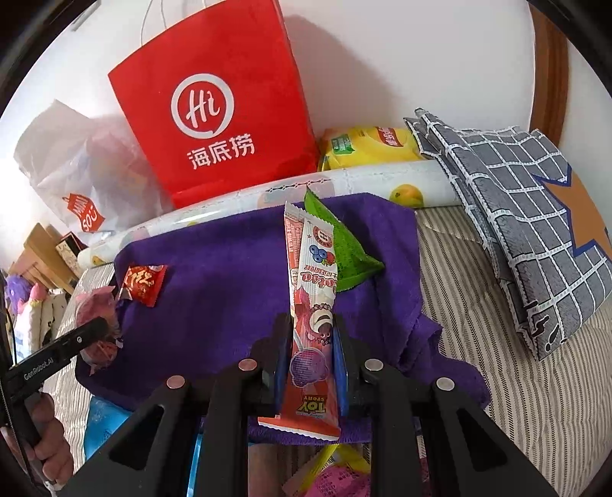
farther item, the spot at column 297, row 139 vs the spot at column 279, row 297: The spot at column 297, row 139
farther item, the spot at column 202, row 325 vs the spot at column 155, row 404: The spot at column 202, row 325
farther item, the spot at column 143, row 183 vs the spot at column 511, row 276: The spot at column 143, row 183
